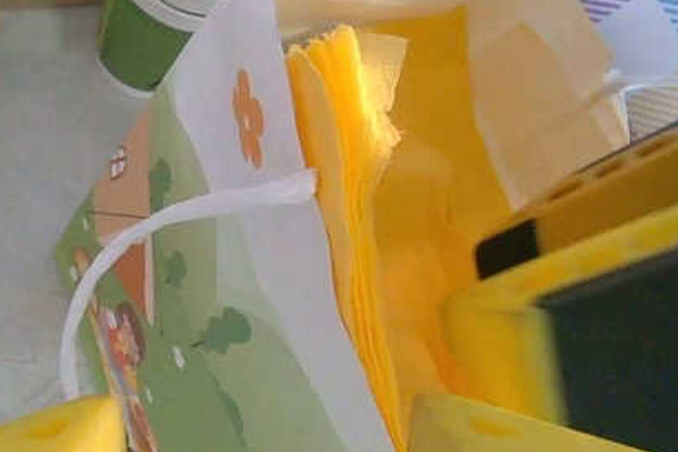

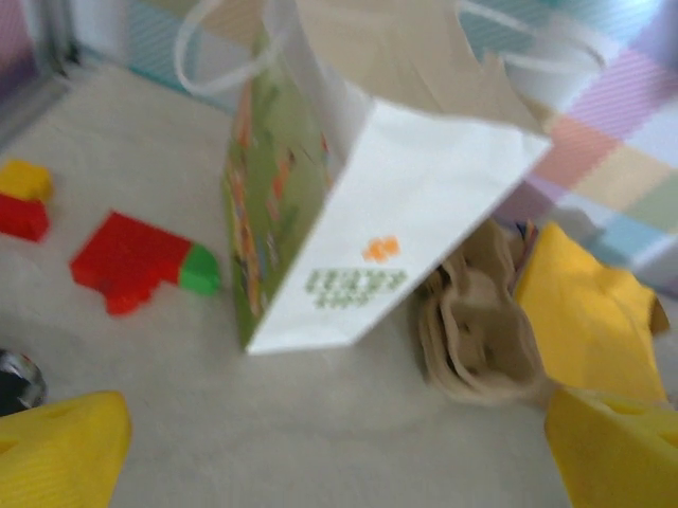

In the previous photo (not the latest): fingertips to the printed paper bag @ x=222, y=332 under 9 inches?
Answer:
Yep.
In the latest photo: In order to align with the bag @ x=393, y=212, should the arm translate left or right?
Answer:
Right.
